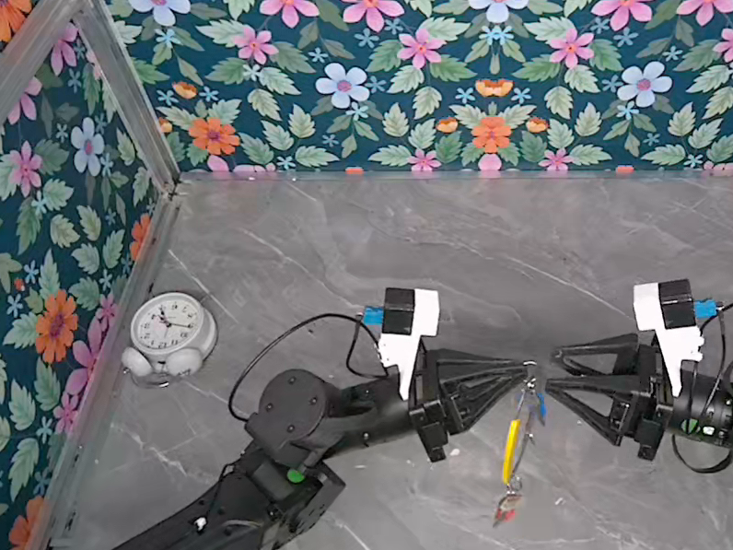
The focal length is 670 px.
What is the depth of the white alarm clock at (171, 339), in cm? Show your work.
Real size ≈ 13.7 cm
Opposite edges: (155, 385), (187, 293)
Size in pixels = √((187 - 155)² + (385 - 293)²) = 97 px
Distance = focal length × real size / size in pixels = 670 × 13.7 / 97 = 94.6 cm
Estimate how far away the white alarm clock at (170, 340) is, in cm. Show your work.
Real size ≈ 12.1 cm
Opposite edges: (130, 326), (211, 354)
Size in pixels = √((211 - 130)² + (354 - 326)²) = 86 px
Distance = focal length × real size / size in pixels = 670 × 12.1 / 86 = 94.3 cm
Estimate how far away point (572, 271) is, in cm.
109.9
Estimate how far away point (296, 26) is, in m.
1.035
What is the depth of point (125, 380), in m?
0.957
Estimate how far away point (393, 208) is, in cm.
118.4
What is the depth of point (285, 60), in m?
1.081
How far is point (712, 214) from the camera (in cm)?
118.1
